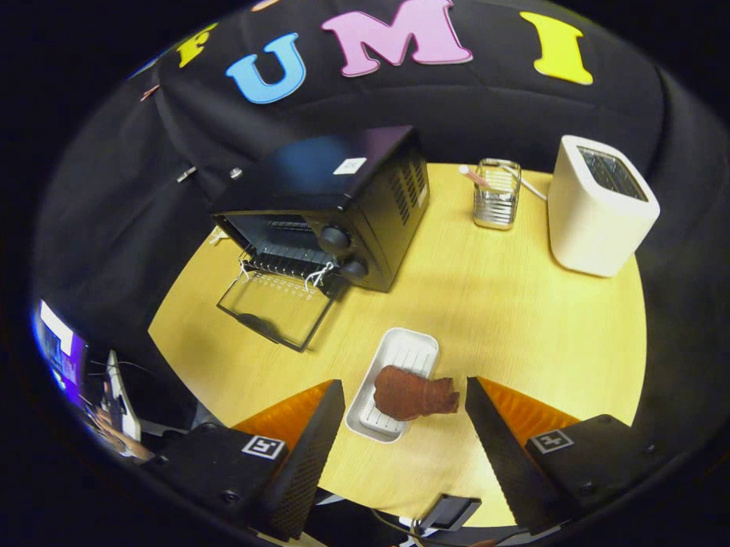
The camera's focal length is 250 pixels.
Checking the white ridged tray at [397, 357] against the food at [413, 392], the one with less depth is the food.
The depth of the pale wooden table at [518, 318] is 299 mm.
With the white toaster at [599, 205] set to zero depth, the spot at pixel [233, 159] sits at 712 mm.
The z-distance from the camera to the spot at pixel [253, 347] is 431 mm.
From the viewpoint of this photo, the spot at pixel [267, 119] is 707 mm away.
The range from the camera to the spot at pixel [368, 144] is 338 mm.
